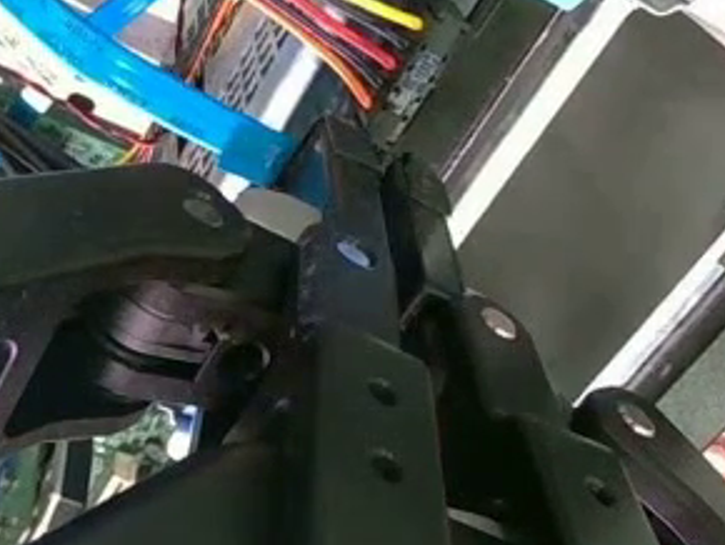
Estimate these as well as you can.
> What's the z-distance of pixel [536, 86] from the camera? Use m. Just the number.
0.172
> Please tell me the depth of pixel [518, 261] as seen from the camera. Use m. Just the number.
0.273
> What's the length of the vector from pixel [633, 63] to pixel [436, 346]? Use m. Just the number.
0.156
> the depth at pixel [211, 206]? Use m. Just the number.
0.115
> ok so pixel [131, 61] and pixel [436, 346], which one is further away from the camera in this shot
pixel [131, 61]
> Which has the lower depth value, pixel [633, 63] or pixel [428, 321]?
pixel [428, 321]
